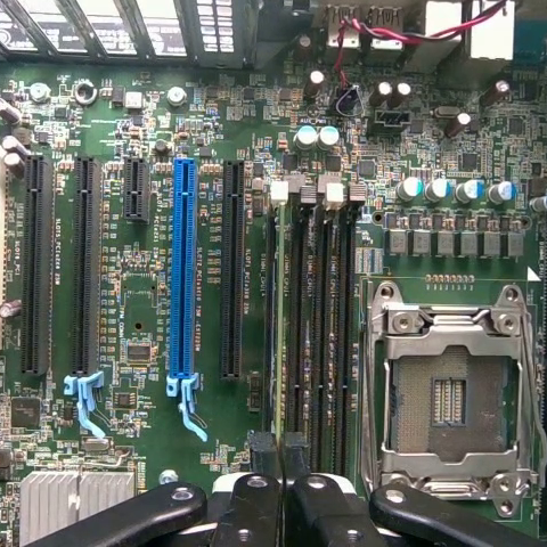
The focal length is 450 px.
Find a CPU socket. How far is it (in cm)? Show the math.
Position in the image: (450, 393)
Opposite edges: (361, 399), (536, 399)
Size in the image = 536 - 361 = 175 px
True size ≈ 7.8 cm
Depth = focal length * true size / size in the image = 450 * 7.8 / 175 = 20.1 cm
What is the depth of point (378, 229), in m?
0.197
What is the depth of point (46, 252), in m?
0.188
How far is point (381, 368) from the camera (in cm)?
19.5
